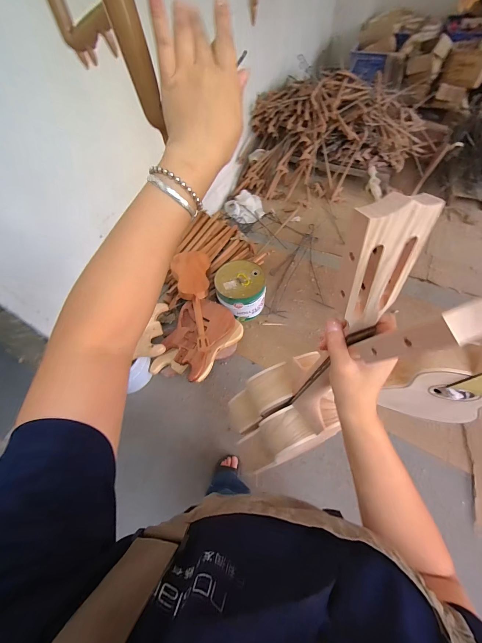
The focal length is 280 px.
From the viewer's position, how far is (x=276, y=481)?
3.972 ft

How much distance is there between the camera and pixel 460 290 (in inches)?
65.46

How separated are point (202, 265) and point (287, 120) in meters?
1.293

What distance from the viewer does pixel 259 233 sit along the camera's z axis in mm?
2046

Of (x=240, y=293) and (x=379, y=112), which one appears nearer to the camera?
(x=240, y=293)

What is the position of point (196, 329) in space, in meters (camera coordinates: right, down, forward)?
(-0.242, 0.043, 1.506)

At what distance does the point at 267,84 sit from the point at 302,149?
52.2 centimetres

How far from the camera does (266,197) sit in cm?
214.9

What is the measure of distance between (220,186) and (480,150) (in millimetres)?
1940

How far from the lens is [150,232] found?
0.245 meters

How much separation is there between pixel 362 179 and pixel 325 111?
54.2cm

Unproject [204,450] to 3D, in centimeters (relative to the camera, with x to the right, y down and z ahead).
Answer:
(-18.2, 64.6, 138.1)

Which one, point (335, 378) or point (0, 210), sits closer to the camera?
point (335, 378)

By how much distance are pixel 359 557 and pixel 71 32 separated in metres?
0.834

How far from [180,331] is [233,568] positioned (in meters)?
1.386

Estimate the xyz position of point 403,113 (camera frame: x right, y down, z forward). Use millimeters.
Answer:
(1277, -1634, 2160)

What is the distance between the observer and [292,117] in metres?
1.968

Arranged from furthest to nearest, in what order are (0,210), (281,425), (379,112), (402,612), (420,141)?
(420,141) → (379,112) → (0,210) → (281,425) → (402,612)

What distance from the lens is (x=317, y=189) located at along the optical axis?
2126 mm

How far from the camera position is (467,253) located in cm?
176.8

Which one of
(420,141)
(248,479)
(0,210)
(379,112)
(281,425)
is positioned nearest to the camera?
(281,425)

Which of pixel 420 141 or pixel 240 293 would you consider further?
pixel 420 141

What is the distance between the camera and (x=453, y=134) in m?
2.090
